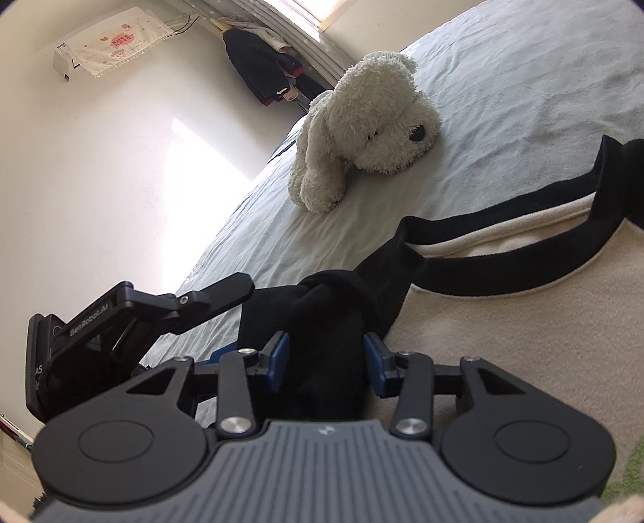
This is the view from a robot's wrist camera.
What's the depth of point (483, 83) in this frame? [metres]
Its depth is about 0.271 m.
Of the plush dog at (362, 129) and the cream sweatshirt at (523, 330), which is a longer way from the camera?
It's the plush dog.
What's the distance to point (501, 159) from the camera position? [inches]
Maybe 7.0 in.
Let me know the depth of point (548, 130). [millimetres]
It's 153 mm away.
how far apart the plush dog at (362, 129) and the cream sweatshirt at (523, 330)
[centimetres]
roughly 24.3 cm
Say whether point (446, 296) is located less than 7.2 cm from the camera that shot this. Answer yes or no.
No.
